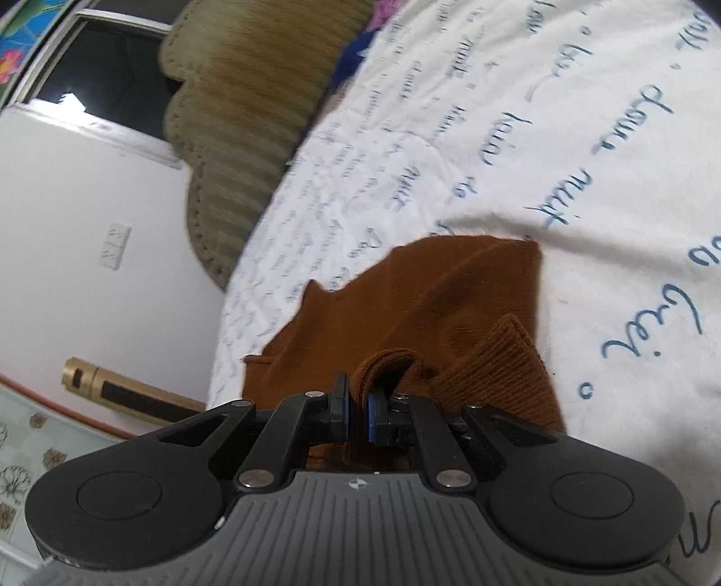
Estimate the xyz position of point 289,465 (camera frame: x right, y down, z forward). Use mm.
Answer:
(-14, 34, 63)

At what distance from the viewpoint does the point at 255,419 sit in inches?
3.39

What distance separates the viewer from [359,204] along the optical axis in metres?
0.302

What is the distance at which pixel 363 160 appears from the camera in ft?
1.090

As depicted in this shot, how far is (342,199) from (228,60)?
119.7 centimetres

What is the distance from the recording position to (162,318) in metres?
1.147

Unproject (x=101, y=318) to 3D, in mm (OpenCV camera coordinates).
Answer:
(-1002, 67, 1041)

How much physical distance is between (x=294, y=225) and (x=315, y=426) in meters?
0.433

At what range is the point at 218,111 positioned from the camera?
1.055 m

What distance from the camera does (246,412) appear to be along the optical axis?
0.084m

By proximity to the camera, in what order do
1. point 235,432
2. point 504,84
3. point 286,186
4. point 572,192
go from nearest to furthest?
point 235,432 < point 572,192 < point 504,84 < point 286,186

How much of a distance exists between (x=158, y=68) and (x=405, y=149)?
1.471 meters

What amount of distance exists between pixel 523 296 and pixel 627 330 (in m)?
0.042

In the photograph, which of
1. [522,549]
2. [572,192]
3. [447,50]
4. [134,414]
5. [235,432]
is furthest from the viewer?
[134,414]

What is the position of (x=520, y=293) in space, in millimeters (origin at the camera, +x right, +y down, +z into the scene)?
(60, -3, 113)

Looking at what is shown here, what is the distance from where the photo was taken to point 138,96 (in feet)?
3.256

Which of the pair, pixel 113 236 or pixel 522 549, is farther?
pixel 113 236

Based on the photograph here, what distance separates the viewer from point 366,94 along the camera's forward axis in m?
0.396

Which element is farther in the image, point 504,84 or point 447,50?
point 447,50

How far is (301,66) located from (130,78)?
77.4cm

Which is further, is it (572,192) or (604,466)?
(572,192)

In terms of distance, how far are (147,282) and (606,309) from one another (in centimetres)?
135.0

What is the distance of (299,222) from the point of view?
47.4 cm
